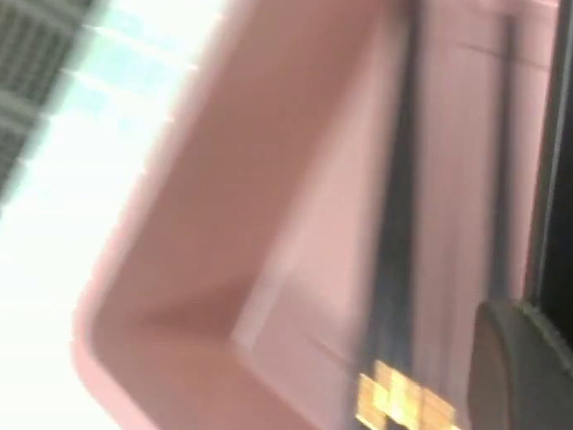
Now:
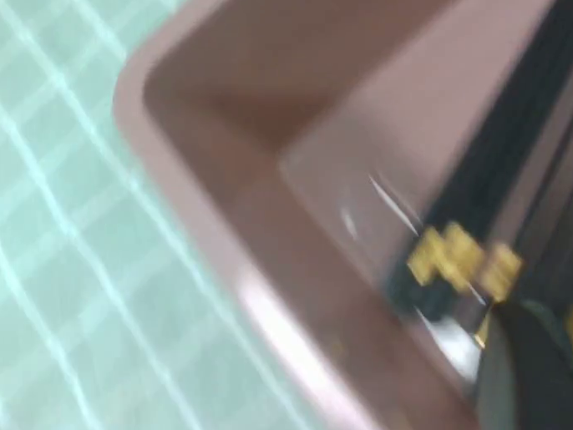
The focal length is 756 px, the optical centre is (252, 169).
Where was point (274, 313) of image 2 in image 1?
out of view
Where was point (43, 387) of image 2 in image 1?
out of view
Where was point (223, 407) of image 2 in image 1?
out of view
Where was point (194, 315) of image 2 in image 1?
out of view
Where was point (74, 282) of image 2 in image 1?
out of view
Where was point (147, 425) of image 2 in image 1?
out of view
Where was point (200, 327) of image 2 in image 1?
out of view
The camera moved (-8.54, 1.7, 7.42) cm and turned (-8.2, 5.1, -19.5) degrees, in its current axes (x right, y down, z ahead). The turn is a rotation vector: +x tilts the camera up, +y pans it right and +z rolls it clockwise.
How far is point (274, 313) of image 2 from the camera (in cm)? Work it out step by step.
Same point in image 1: out of view, so can't triangulate
Estimated depth ≈ 23.3 cm
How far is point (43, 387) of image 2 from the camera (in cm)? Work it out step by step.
Same point in image 1: out of view, so can't triangulate
Estimated depth ≈ 36.8 cm
